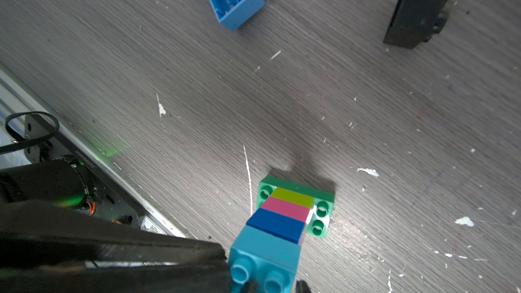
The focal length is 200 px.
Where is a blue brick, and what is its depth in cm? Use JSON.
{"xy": [264, 257], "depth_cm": 9.3}
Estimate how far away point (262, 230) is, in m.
0.113
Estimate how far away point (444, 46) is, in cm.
12.6
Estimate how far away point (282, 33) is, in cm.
15.3
